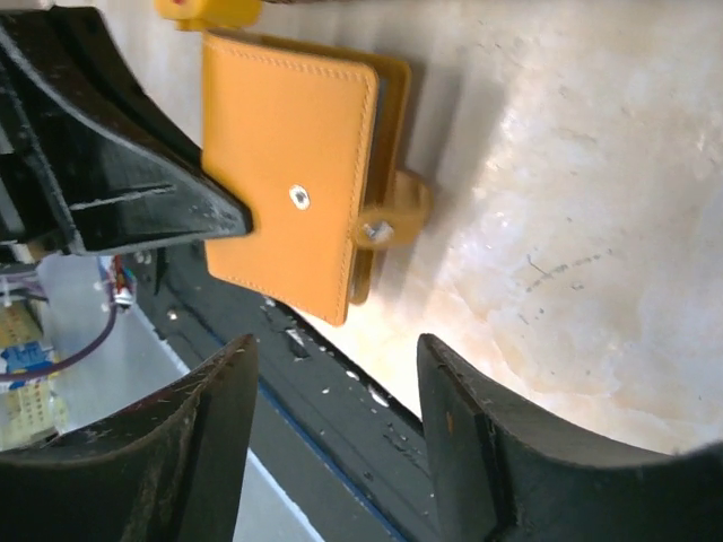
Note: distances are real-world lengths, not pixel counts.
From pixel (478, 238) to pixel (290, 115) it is three inches.
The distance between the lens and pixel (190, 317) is fourteen inches.
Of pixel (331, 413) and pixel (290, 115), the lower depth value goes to pixel (290, 115).
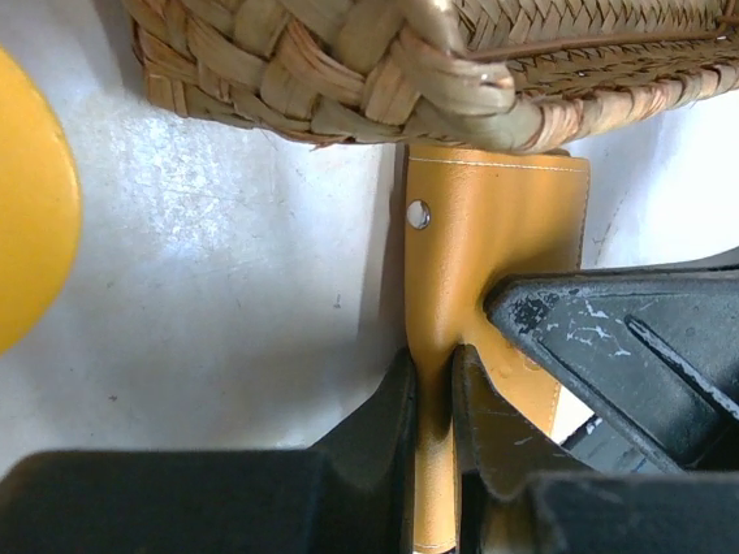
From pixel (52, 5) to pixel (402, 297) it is four inches.
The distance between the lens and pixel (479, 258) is six inches.
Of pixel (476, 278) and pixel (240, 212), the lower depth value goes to pixel (240, 212).
